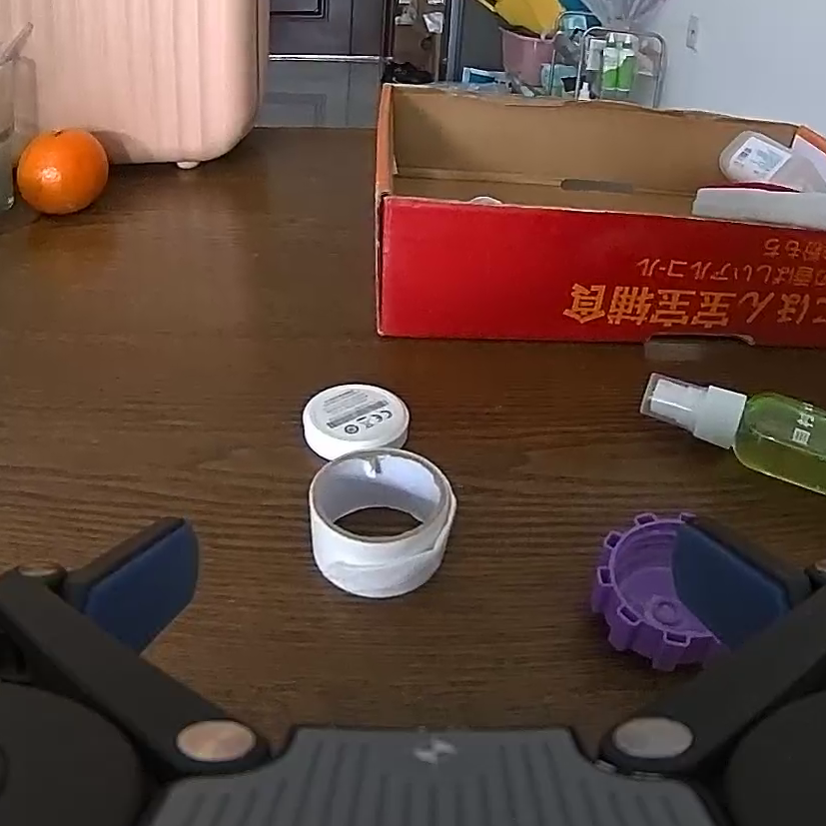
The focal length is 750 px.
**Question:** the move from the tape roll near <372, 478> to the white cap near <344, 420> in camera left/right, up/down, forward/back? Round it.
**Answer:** 1 cm left, then 2 cm up, then 3 cm forward.

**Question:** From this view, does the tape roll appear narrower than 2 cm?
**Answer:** Nope.

